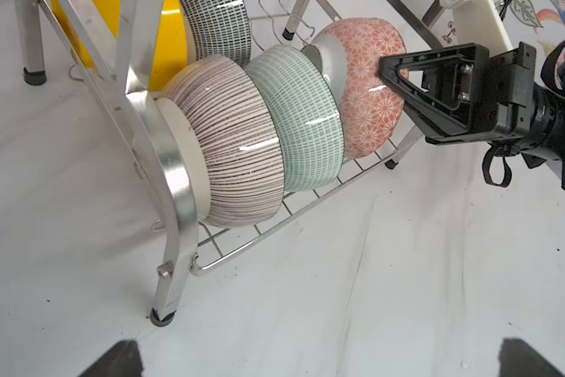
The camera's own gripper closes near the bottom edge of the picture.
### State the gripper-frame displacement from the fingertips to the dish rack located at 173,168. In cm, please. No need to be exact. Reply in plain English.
Head 7 cm to the left, 0 cm up and 9 cm forward.

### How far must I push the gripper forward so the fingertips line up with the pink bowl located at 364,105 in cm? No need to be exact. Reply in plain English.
20 cm in the pointing direction.

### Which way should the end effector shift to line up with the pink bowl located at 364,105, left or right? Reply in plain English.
It's right for the pink bowl located at 364,105.

